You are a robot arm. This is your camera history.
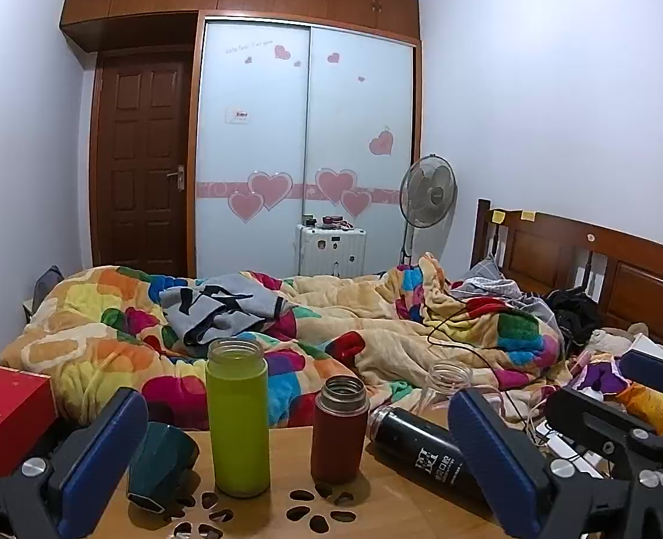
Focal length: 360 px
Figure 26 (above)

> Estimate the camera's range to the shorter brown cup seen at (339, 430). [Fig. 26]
14.3 inches
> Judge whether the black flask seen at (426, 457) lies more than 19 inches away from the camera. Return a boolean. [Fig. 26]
false
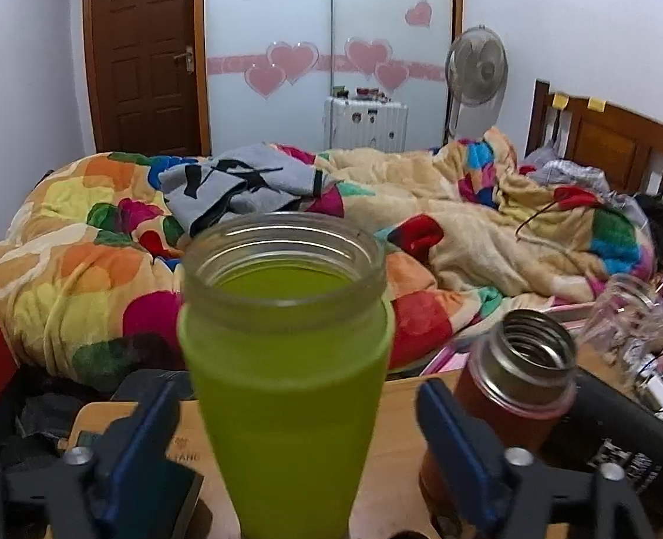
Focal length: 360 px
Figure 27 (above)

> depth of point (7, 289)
13.7 inches
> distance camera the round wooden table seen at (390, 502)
7.8 inches
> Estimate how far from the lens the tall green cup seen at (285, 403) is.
3.2 inches
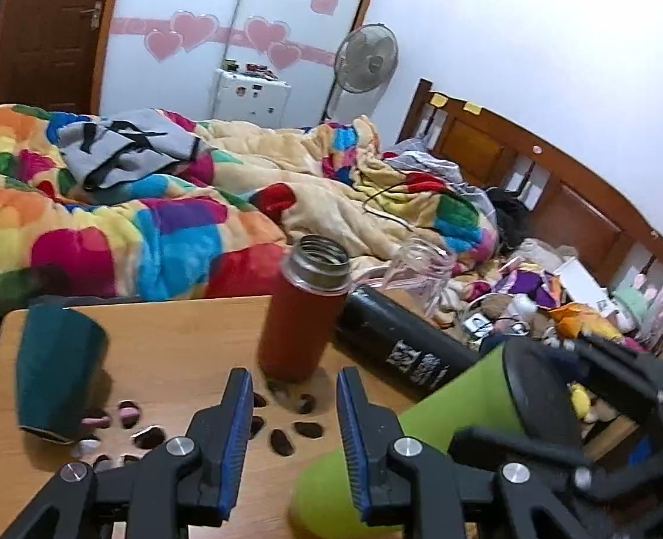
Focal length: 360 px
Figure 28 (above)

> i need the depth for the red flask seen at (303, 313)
11.0 inches
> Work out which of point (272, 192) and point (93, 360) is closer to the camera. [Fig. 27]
point (93, 360)
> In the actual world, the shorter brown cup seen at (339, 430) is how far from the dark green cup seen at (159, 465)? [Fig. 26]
7.8 inches
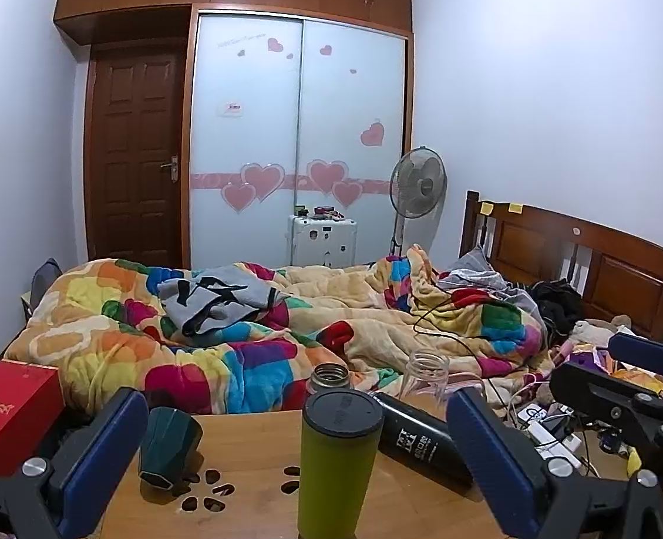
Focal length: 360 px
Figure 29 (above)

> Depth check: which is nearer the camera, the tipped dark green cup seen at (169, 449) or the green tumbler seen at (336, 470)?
the green tumbler
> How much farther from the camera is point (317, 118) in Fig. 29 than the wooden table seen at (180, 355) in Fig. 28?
78.8 inches
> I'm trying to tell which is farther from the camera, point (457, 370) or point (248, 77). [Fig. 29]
point (248, 77)
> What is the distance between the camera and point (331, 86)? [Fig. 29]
89.4 inches
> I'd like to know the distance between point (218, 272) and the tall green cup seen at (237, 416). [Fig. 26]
83.4 inches
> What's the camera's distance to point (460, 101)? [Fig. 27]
63.4 inches
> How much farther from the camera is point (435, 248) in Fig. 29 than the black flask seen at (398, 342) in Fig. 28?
78.0 inches
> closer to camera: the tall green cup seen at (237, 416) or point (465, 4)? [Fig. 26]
the tall green cup seen at (237, 416)
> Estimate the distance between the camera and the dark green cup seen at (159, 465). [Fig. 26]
11.9 inches
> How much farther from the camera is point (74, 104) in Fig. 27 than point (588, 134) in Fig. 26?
29.5 inches
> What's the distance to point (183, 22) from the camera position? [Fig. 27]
76.6 inches
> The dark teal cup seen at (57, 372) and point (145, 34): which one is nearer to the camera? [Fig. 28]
the dark teal cup seen at (57, 372)
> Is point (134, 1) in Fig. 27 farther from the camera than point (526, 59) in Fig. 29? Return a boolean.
true
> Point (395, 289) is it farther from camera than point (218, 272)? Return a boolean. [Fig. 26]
false
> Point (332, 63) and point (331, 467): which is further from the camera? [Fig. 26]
point (332, 63)
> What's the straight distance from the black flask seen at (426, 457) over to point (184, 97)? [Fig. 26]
115.9 inches
